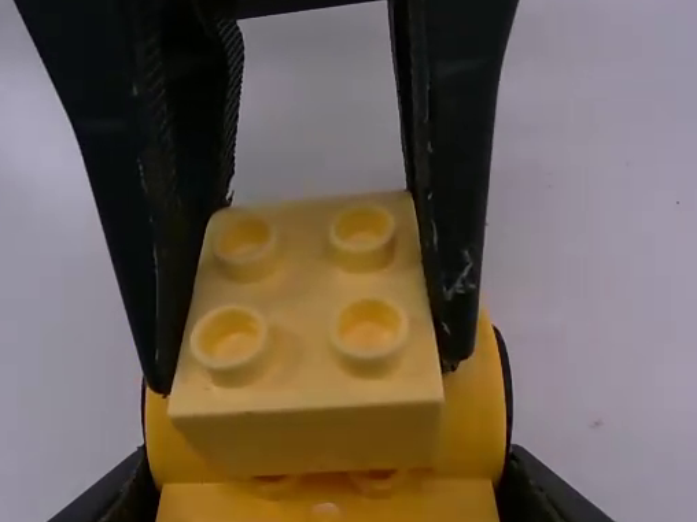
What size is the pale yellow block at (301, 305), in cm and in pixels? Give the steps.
Real size ~ 3.9 cm
Edges: (296, 202), (309, 471)
Size in pixels = sqrt((309 - 296)**2 + (471 - 202)**2) = 269 px
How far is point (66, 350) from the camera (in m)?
0.129
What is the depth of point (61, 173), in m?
0.174
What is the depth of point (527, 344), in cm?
12.1
